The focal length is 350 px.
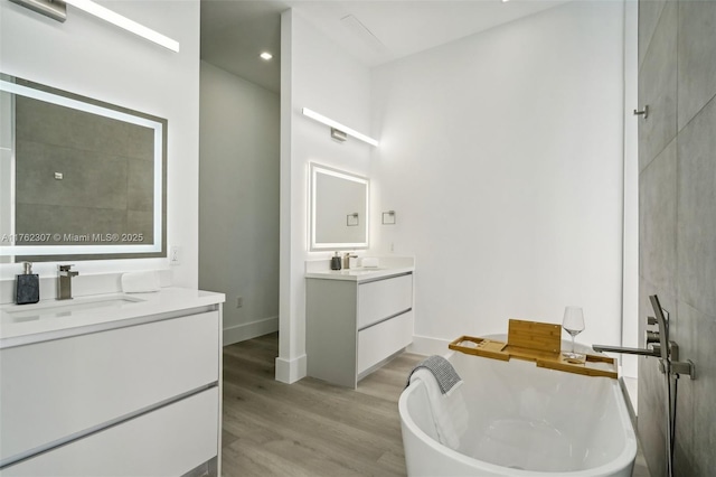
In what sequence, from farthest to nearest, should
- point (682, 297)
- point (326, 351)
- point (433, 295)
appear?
point (433, 295), point (326, 351), point (682, 297)

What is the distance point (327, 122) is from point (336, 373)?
2.21 metres

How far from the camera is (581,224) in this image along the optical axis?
292 centimetres

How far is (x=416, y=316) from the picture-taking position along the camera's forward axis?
3.73 m

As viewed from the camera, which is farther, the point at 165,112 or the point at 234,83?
the point at 234,83

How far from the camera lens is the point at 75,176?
1.72 meters

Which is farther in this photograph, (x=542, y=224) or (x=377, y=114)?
(x=377, y=114)

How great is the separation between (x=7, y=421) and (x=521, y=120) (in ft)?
12.2

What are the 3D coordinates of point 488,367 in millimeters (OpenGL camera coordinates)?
(771, -765, -2098)

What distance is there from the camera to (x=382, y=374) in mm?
3143

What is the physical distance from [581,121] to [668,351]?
2502 millimetres

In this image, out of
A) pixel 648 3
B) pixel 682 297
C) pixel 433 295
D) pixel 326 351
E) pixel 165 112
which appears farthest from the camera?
pixel 433 295

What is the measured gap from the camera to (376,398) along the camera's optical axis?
8.74 ft

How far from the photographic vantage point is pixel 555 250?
3029 millimetres

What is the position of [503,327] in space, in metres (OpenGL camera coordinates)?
(1.34, -0.82, -3.27)

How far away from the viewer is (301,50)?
304cm

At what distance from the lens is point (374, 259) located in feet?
11.9

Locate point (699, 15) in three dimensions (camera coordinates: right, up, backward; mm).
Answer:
(842, 550, -873)

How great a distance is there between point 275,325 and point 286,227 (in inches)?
78.2

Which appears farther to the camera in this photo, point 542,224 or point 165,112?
point 542,224

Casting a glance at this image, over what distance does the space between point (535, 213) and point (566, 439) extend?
1.87 m

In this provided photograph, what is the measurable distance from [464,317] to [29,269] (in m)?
3.18

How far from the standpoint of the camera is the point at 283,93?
300cm
